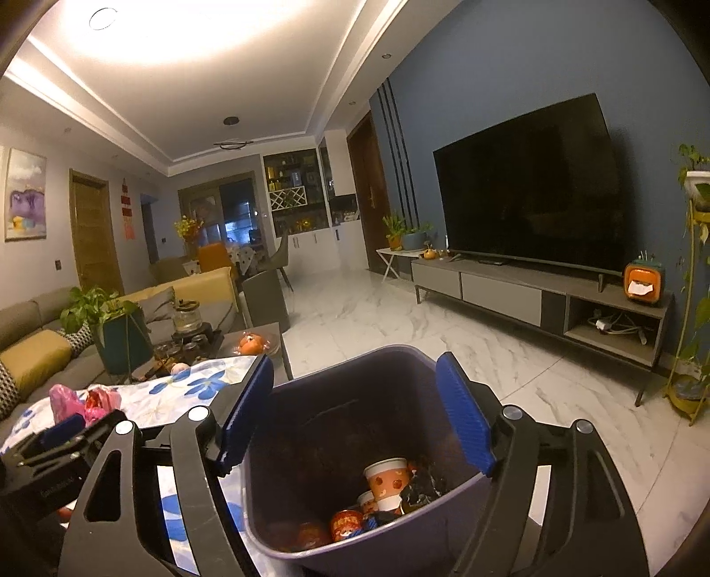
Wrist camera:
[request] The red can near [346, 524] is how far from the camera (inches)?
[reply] About 11.9 inches.
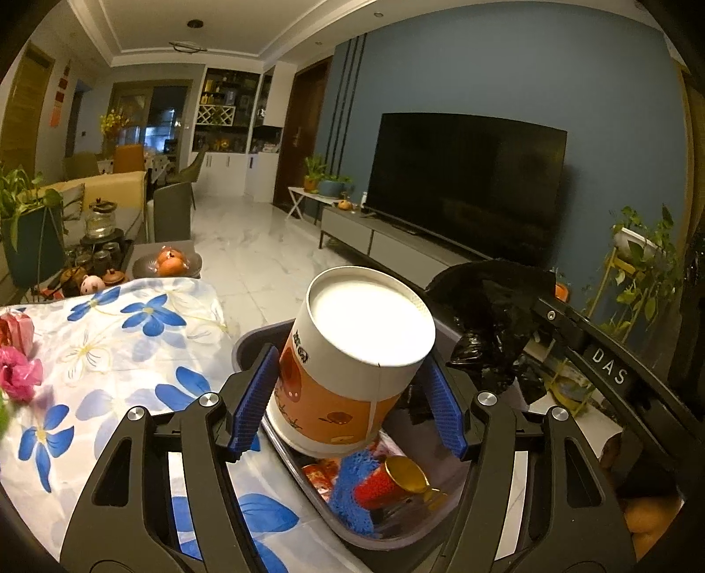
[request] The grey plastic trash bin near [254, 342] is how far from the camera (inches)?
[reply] About 9.6 inches.
